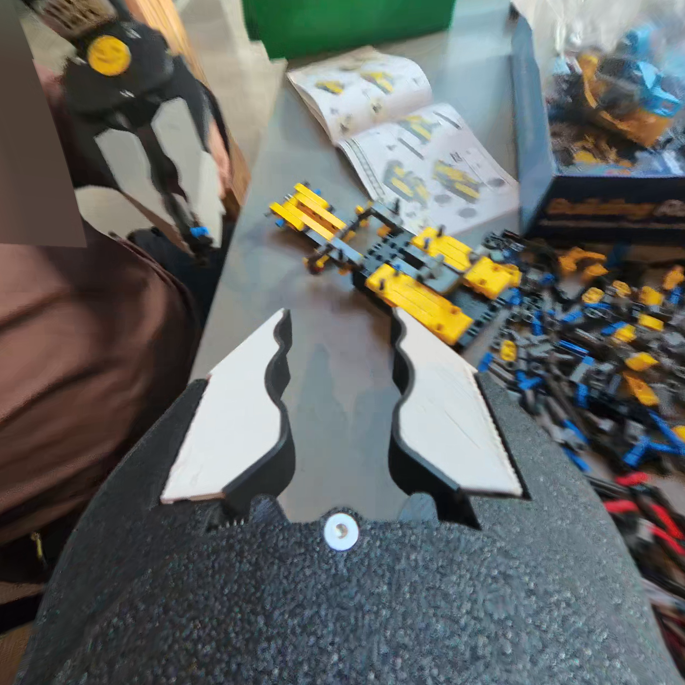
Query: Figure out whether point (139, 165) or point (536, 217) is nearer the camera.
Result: point (139, 165)
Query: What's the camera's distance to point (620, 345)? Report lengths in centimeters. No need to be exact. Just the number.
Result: 19
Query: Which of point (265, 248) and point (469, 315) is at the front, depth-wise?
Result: point (469, 315)
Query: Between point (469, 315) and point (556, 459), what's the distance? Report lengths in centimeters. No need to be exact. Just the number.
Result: 14
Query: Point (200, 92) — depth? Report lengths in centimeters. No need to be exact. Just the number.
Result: 20
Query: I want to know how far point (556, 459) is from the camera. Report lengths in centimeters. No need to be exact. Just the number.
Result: 7
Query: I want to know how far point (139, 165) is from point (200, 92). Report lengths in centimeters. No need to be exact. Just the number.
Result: 6
